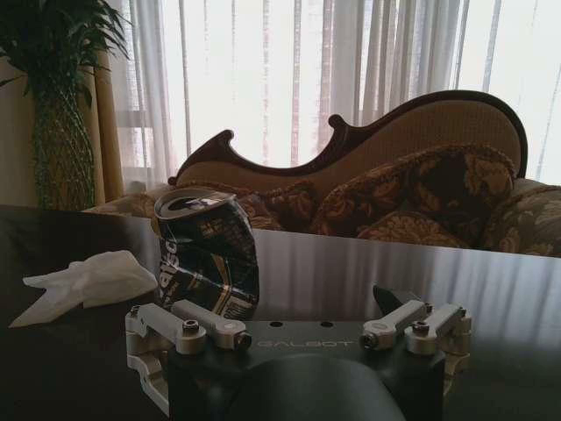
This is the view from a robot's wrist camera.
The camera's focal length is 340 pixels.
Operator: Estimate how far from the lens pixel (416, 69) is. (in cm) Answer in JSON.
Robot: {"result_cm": 198.7}
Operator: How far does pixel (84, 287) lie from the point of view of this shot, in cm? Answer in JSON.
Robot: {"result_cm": 26.2}
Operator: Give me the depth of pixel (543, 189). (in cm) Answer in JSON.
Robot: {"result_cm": 114.1}
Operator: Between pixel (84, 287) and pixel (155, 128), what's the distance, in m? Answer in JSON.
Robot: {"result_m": 2.427}
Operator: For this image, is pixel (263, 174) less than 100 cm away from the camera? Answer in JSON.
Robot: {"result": false}
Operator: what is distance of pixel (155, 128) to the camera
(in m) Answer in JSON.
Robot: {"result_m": 2.479}
